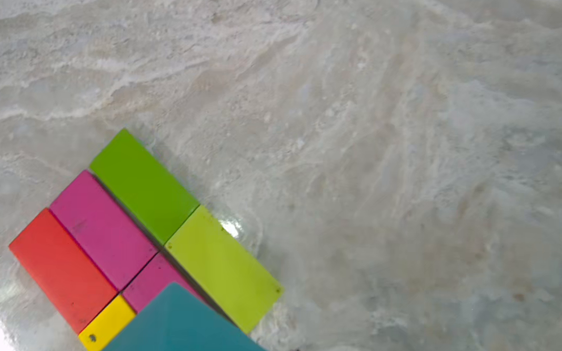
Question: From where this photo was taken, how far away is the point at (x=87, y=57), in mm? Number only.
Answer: 202

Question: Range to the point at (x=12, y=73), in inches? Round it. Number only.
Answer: 7

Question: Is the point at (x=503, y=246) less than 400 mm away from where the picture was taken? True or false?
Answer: True

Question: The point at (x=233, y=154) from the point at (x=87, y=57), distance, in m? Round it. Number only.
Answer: 0.11

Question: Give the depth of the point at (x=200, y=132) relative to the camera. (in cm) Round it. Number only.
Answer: 21

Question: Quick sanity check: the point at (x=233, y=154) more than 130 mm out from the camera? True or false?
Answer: True

